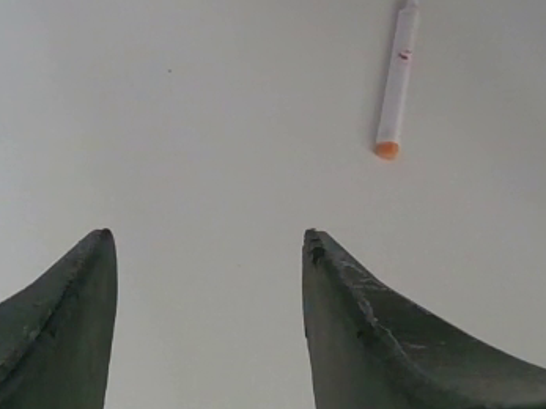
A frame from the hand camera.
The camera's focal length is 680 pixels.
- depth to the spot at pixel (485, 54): 41 centimetres.
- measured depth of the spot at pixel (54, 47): 33 centimetres.
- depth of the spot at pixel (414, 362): 8 centimetres.
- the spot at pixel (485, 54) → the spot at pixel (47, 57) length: 26 centimetres.
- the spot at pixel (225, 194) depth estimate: 35 centimetres.
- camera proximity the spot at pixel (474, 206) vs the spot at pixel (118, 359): The spot at pixel (118, 359).
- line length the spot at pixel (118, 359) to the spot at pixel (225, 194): 10 centimetres.
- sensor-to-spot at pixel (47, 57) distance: 33 centimetres.
